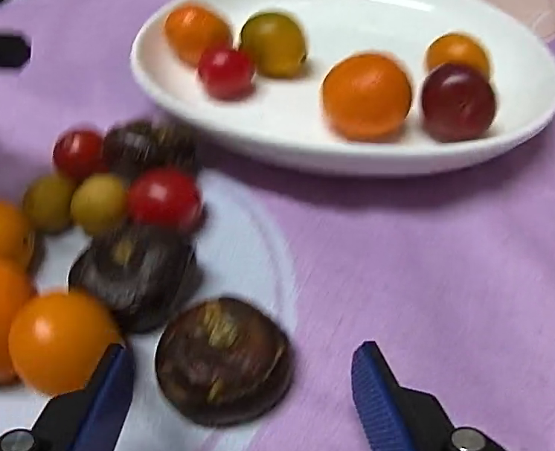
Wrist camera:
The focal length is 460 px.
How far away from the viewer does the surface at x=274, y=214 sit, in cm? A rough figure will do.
19
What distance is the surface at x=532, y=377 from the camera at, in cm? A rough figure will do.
13
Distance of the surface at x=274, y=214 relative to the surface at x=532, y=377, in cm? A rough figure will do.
12
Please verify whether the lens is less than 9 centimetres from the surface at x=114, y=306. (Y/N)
N.
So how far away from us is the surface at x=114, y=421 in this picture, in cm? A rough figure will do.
10
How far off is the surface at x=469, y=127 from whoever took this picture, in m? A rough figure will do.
0.19
